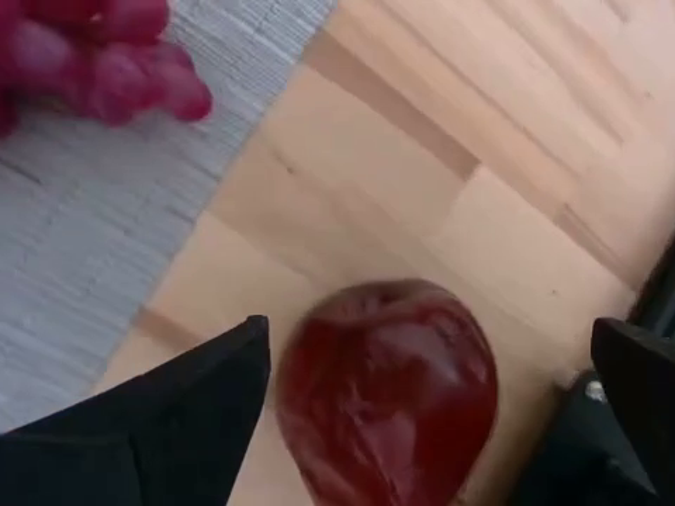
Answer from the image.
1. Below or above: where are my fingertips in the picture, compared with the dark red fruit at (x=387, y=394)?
The fingertips appear above the dark red fruit at (x=387, y=394) in the picture.
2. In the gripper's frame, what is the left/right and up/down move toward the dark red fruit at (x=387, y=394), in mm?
The gripper should go 14 mm to the left and 43 mm down.
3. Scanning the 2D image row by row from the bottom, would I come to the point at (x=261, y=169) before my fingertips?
No.
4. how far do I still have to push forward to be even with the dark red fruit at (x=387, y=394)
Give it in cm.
Roughly 3.4 cm.
